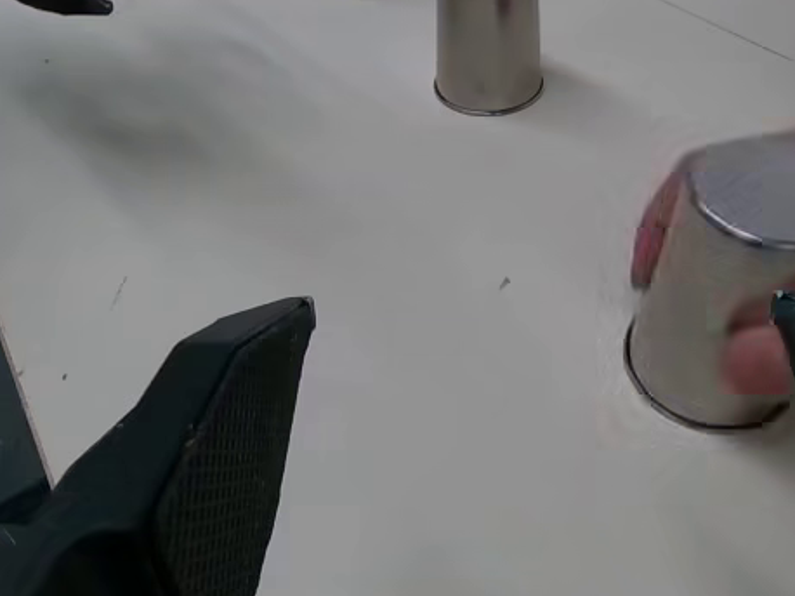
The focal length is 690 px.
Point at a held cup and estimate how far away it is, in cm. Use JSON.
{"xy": [738, 284], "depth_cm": 18.2}
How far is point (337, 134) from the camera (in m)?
0.34
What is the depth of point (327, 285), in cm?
26.6
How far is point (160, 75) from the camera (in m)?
0.37
